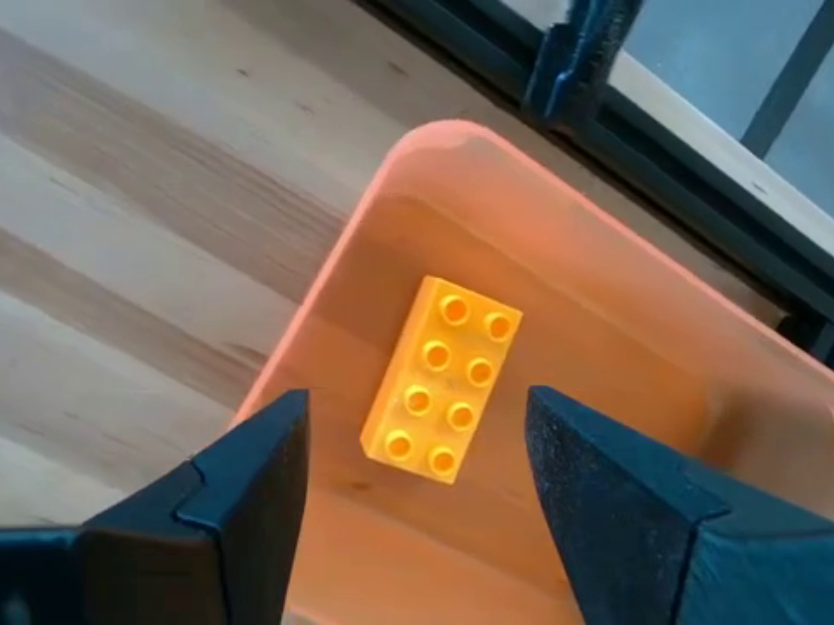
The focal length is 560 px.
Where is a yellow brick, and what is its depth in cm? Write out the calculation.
Position in the image: (461, 327)
Edge pixels: (403, 469), (474, 292)
Apparent span = sqrt((474 - 403)^2 + (469 - 292)^2) = 191 px
Real span: about 6.3 cm
Distance = focal length * real span / apparent span = 560 * 6.3 / 191 = 18.5 cm
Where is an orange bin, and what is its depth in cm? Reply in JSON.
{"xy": [423, 552], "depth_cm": 21.9}
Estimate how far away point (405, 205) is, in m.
0.20
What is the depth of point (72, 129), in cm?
17.9
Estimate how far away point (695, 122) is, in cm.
21.3
